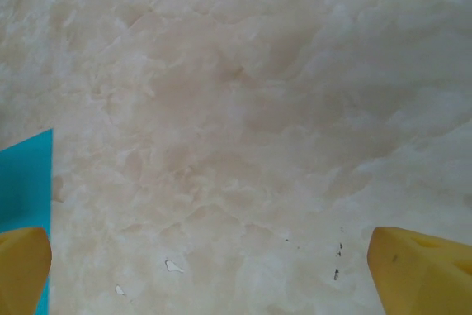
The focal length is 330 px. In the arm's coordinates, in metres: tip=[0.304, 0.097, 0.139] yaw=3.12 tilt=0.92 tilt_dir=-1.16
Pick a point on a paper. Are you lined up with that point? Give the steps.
Paper: at (6, 179)
Where the gripper would land, going straight down: (309, 242)
Offset right in the image ≈ -0.326 m
Offset up in the image ≈ 0.067 m
Image right, in the arm's axes = (cos(yaw), sin(yaw)) = (cos(3.12), sin(3.12)) = (-1.000, 0.022)
Image up, in the arm's axes = (-sin(yaw), cos(yaw)) = (-0.022, -1.000)
Move = offset right × image right + offset up × image up = -0.326 × (-1.000, 0.022) + 0.067 × (-0.022, -1.000) = (0.325, -0.074) m
New position = tip + move = (0.304, 0.097) + (0.325, -0.074) = (0.629, 0.023) m
Distance to move = √(0.325² + (-0.074)²) = 0.333 m
Lined up (within 0.02 m)? 0.333 ≥ 0.02, so no
